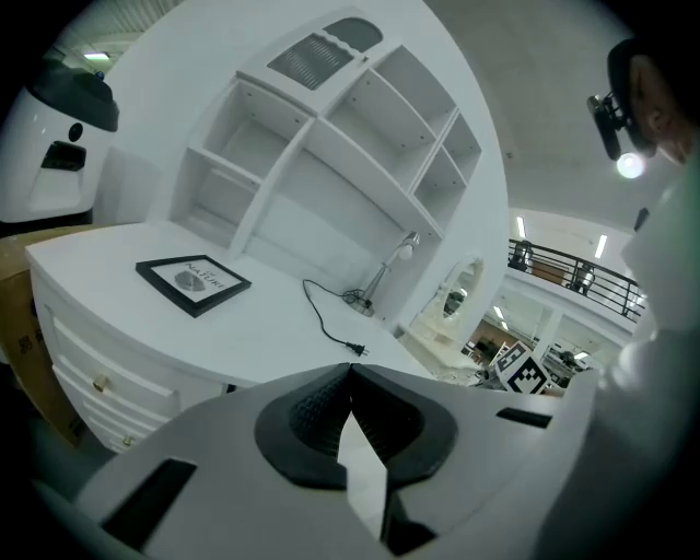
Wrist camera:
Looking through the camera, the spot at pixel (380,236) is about 84 cm away.
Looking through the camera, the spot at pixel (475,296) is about 143 cm away.
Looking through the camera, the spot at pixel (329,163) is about 60 cm away.
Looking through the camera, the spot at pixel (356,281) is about 88 cm away.
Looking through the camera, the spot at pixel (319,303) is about 57 cm away.
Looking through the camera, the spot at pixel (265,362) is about 21 cm away.
